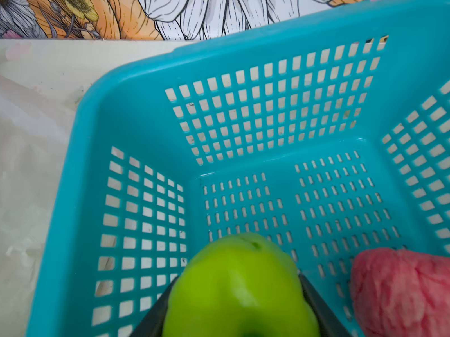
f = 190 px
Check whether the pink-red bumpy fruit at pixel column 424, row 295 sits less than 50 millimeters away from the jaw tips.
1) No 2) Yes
1
